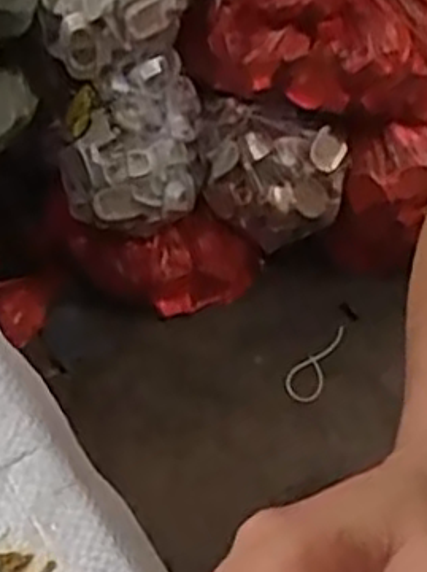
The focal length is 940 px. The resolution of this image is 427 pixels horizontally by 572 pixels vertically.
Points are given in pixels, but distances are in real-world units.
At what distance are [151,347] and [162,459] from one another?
163mm

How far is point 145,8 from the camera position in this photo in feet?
3.838

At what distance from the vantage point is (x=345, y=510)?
0.704ft

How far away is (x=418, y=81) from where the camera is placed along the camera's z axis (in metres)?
1.257

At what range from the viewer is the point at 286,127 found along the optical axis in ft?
4.055

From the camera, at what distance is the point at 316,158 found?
1226 mm

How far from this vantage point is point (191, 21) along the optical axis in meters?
1.232

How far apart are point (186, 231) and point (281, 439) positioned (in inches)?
12.29

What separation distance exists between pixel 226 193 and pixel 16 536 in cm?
95.5

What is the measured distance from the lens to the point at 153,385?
4.013 ft

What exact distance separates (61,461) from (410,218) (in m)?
0.971

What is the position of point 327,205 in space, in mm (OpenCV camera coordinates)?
(151, -104, 1248)

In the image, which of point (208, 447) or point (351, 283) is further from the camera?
point (351, 283)

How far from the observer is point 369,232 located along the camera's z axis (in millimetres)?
1275

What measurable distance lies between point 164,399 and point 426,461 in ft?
3.240

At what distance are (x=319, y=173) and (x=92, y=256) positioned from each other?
0.325 m

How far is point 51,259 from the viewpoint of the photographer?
4.204ft

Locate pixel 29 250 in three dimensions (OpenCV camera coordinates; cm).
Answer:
(-24.5, -4.6, 128.3)

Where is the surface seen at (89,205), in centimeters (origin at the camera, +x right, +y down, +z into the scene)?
(-15.8, -10.1, 123.8)

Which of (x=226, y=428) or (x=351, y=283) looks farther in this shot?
(x=351, y=283)
